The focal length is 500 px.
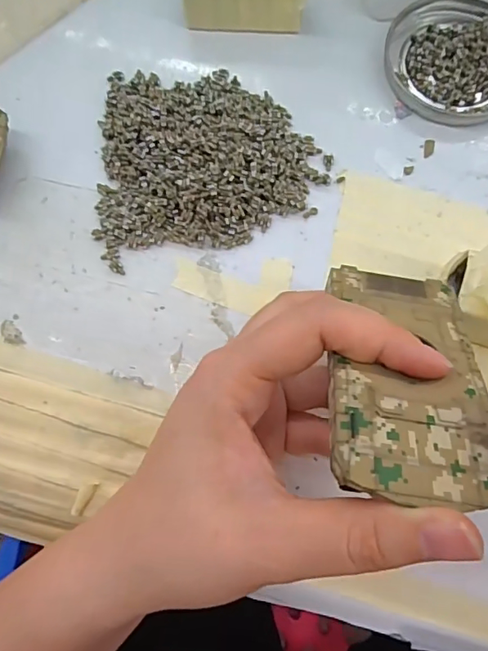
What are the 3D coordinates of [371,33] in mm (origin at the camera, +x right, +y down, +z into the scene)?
(73, -166, 283)

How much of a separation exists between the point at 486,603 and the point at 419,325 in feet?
0.406

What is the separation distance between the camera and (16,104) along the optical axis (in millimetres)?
269

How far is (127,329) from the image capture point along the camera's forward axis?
0.240 meters

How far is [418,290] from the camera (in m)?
0.194

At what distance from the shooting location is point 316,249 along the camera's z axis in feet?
0.816

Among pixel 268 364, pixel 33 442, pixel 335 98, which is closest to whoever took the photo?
pixel 268 364

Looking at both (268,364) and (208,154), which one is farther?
(208,154)

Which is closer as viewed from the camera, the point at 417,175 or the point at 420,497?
the point at 420,497

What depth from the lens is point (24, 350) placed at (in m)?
0.237

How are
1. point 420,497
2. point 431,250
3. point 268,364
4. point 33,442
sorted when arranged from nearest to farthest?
1. point 420,497
2. point 268,364
3. point 33,442
4. point 431,250

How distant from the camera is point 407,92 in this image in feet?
0.887

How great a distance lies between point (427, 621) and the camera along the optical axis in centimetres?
20.7

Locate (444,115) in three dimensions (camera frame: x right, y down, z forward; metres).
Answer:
(0.108, -0.113, 0.267)

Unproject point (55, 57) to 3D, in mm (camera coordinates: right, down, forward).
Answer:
(-103, -147, 280)

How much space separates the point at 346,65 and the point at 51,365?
225mm

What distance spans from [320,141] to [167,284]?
0.111 metres

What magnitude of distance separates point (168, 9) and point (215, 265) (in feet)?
0.526

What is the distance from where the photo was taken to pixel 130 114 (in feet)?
0.859

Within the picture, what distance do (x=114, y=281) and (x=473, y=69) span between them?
224 mm

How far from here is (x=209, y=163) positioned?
0.833ft

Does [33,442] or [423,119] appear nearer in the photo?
[33,442]

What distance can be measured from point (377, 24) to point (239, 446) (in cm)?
25.6
